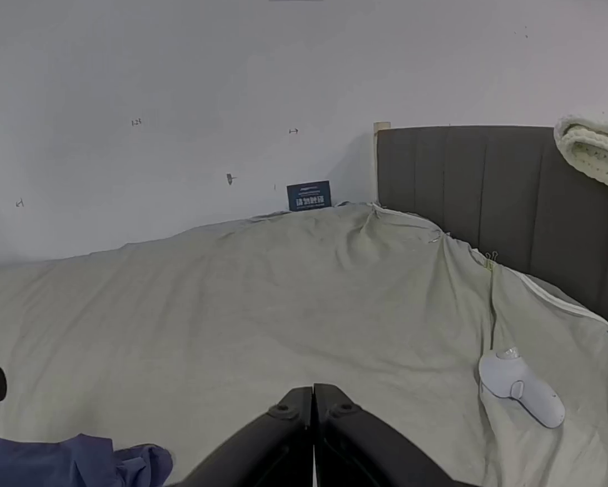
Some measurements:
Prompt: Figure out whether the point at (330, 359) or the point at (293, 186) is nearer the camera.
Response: point at (330, 359)

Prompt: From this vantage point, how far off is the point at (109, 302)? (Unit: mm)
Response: 640

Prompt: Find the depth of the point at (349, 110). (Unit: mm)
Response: 1219

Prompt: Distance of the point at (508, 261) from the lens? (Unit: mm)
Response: 547

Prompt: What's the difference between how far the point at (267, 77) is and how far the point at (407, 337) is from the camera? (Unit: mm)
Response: 679

